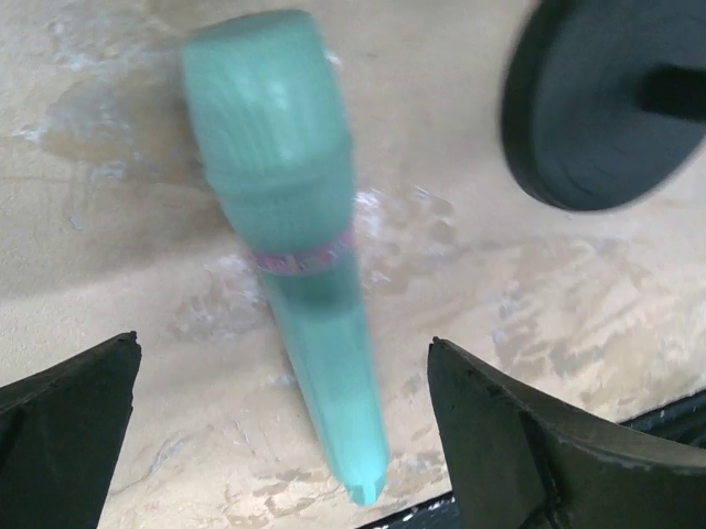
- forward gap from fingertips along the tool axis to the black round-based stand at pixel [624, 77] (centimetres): 9.1
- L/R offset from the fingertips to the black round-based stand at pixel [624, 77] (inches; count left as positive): -5.0
